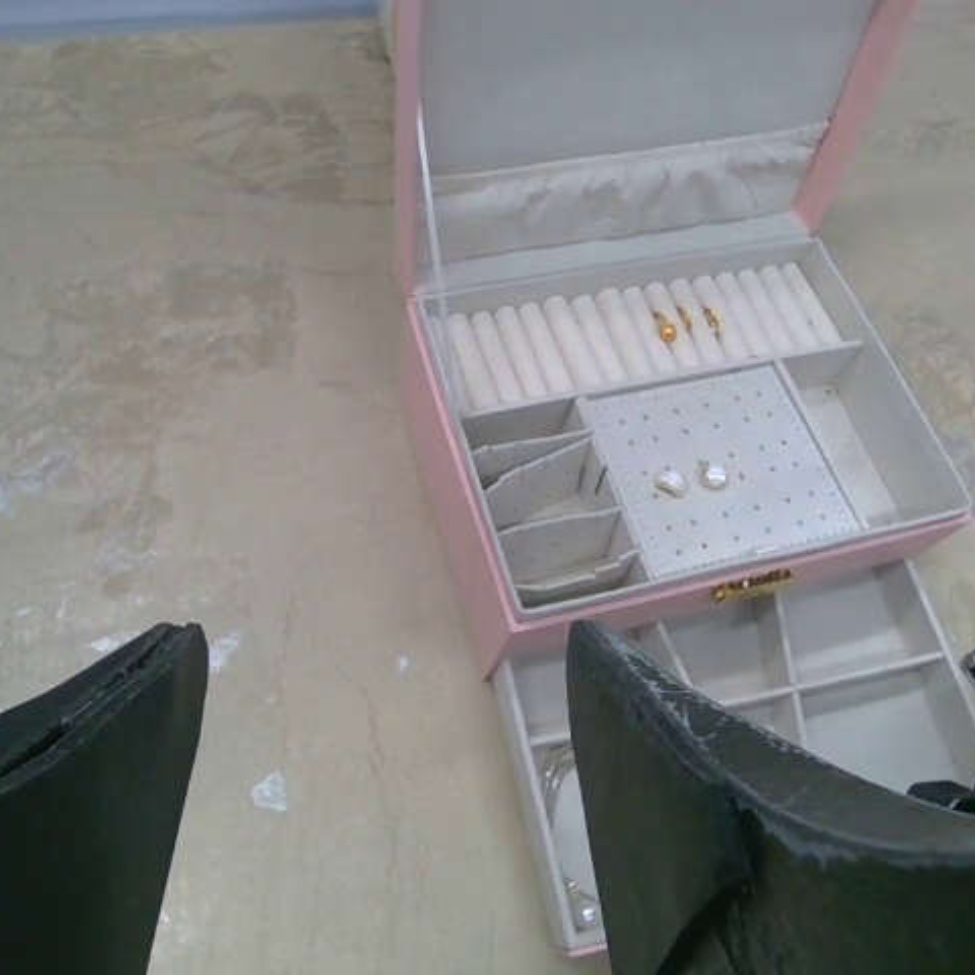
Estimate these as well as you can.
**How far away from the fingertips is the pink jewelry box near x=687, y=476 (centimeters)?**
28.2 cm

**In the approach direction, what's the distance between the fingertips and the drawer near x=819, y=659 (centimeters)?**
15.2 cm

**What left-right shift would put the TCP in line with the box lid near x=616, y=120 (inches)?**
Right by 3.7 in

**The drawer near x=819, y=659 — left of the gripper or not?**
No

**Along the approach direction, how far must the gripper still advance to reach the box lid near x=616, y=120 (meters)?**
0.316 m

